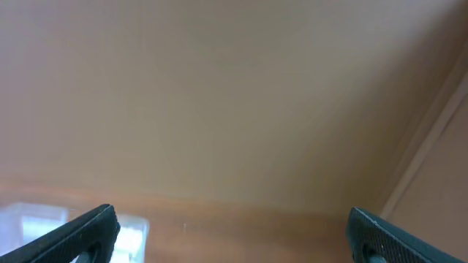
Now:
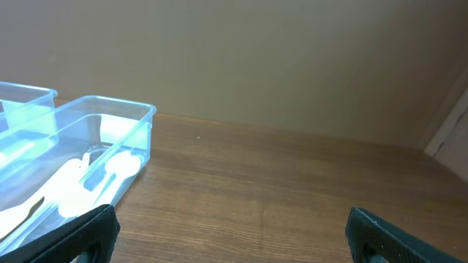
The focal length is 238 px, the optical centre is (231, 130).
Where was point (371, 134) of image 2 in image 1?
[331, 208]
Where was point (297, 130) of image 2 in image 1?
[268, 207]
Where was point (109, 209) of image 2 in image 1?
on the gripper
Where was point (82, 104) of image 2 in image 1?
hidden
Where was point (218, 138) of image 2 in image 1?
[200, 226]
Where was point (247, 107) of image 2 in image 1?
[225, 191]
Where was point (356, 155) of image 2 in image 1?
[316, 233]
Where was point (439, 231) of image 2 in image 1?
out of view
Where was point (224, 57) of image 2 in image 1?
[204, 155]
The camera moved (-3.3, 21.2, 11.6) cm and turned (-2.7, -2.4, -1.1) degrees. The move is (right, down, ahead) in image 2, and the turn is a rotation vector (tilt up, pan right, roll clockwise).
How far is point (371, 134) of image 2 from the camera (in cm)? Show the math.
Match in image 1: (331, 208)
Lens distortion: small
With the camera's turn undone = (331, 208) rotated by (2.7, 2.4, 1.1) degrees = (340, 199)
Disparity in y = 199 − 134 = 65 px
Pixels from centre = 199 − 130 = 69 px
Depth = (focal length × move down − pixels from centre × move ahead) / disparity = (238 × 21.2 − 69 × 11.6) / 65 = (5045.6 − 800.4) / 65 = 4245.2 / 65 = 65.3 cm
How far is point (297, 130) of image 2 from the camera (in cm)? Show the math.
Match in image 1: (268, 207)
Lens distortion: small
With the camera's turn undone = (268, 207) rotated by (2.7, 2.4, 1.1) degrees = (276, 196)
Disparity in y = 196 − 130 = 66 px
Pixels from centre = 196 − 130 = 66 px
Depth = (focal length × move down − pixels from centre × move ahead) / disparity = (238 × 21.2 − 66 × 11.6) / 66 = (5045.6 − 765.6) / 66 = 4280 / 66 = 64.8 cm
